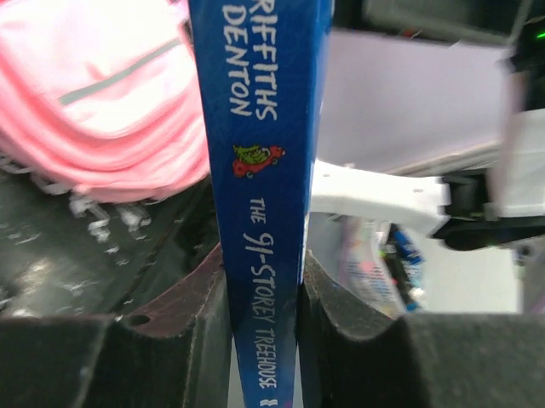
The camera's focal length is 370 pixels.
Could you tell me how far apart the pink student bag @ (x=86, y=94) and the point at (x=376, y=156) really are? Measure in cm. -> 58.3 cm
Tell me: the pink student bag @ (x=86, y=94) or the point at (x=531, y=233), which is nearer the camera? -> the pink student bag @ (x=86, y=94)
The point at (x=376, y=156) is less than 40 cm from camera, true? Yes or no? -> no
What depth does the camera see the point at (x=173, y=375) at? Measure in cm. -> 5.3 cm
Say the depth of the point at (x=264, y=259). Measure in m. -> 0.101 m
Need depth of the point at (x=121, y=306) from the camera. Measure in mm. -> 404 mm
